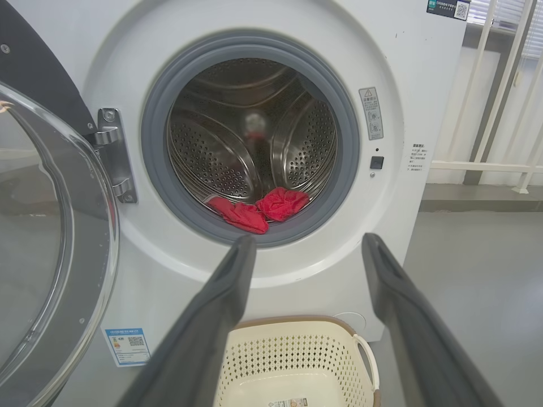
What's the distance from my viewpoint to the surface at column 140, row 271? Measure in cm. Approx. 47.7 centimeters
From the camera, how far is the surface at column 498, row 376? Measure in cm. Approx. 53.0 centimeters
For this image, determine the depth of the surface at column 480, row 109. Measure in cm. Approx. 126.6 centimeters
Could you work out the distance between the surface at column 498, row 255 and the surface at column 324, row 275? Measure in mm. Approx. 835 millimeters
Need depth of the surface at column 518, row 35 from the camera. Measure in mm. Approx. 1038 millimeters
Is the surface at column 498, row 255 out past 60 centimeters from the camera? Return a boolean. True
